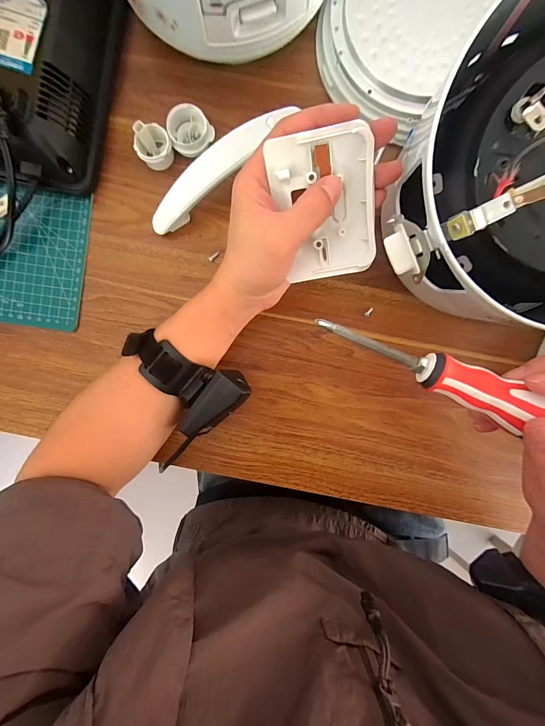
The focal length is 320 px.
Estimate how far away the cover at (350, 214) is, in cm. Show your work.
Opposite edges: (317, 129), (317, 280)
Physical size ≈ 11.2 cm
Size in the image = 280 - 129 = 151 px
Distance from the camera = focal length · physical size / size in the image = 320 · 11.2 / 151 = 23.7 cm
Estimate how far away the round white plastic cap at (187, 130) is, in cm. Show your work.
Opposite edges: (172, 108), (203, 152)
Physical size ≈ 5.3 cm
Size in the image = √((203 - 172)² + (152 - 108)²) = 54 px
Distance from the camera = focal length · physical size / size in the image = 320 · 5.3 / 54 = 31.4 cm
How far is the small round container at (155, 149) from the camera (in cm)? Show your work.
Opposite edges: (153, 122), (153, 170)
Physical size ≈ 4.7 cm
Size in the image = 170 - 122 = 48 px
Distance from the camera = focal length · physical size / size in the image = 320 · 4.7 / 48 = 31.3 cm
